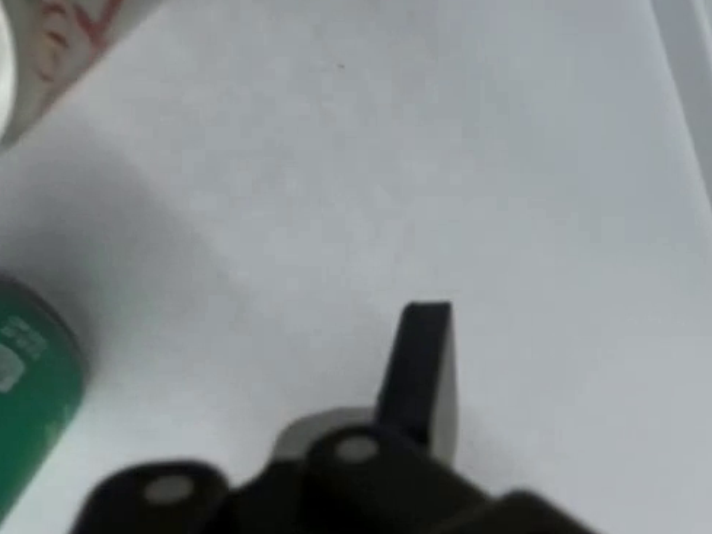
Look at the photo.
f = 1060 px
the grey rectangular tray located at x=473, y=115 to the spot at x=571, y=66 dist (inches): 1.1
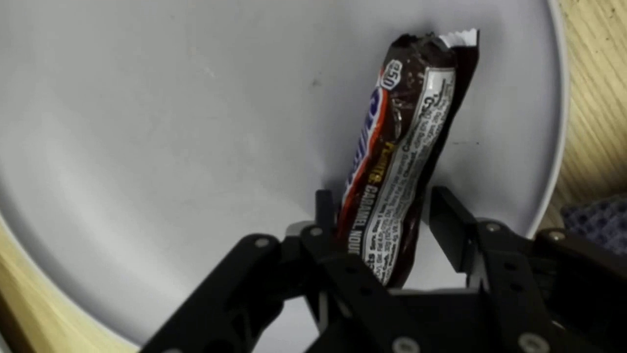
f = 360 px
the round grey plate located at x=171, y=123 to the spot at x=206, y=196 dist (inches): 1.5
